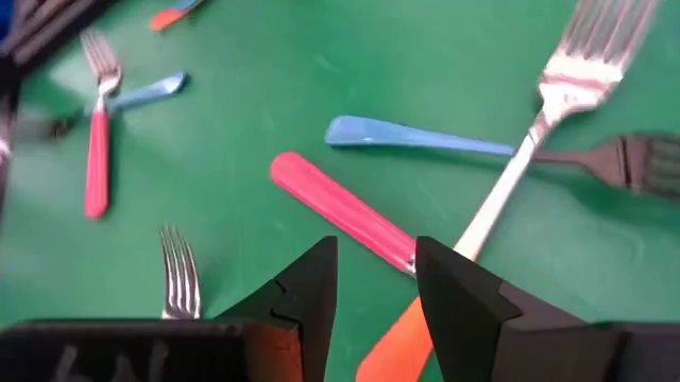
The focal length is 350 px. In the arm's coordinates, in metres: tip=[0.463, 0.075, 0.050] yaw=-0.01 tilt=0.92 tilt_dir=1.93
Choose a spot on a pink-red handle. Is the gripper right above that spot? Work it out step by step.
Pink-red handle: at (342, 212)
Where the gripper would land: (415, 280)
Offset right in the image ≈ -0.029 m
Offset up in the image ≈ 0.033 m
Image right, in the arm's axes = (cos(yaw), sin(yaw)) = (cos(-0.01), sin(-0.01)) = (1.000, -0.010)
Image up, in the arm's axes = (-sin(yaw), cos(yaw)) = (0.010, 1.000)
Move = offset right × image right + offset up × image up = -0.029 × (1.000, -0.010) + 0.033 × (0.010, 1.000) = (-0.029, 0.033) m
New position = tip + move = (0.463, 0.075) + (-0.029, 0.033) = (0.434, 0.108) m
Length of the move = √((-0.029)² + 0.033²) = 0.044 m
Lined up (within 0.02 m)? 0.044 ≥ 0.02, so no
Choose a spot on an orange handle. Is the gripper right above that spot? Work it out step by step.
Orange handle: at (395, 342)
Where the gripper would land: (415, 280)
Offset right in the image ≈ -0.010 m
Offset up in the image ≈ -0.024 m
Image right, in the arm's axes = (cos(yaw), sin(yaw)) = (cos(-0.01), sin(-0.01)) = (1.000, -0.010)
Image up, in the arm's axes = (-sin(yaw), cos(yaw)) = (0.010, 1.000)
Move = offset right × image right + offset up × image up = -0.010 × (1.000, -0.010) + (-0.024) × (0.010, 1.000) = (-0.010, -0.024) m
New position = tip + move = (0.463, 0.075) + (-0.010, -0.024) = (0.453, 0.051) m
Length of the move = √((-0.010)² + (-0.024)²) = 0.026 m
Lined up (within 0.02 m)? 0.026 ≥ 0.02, so no
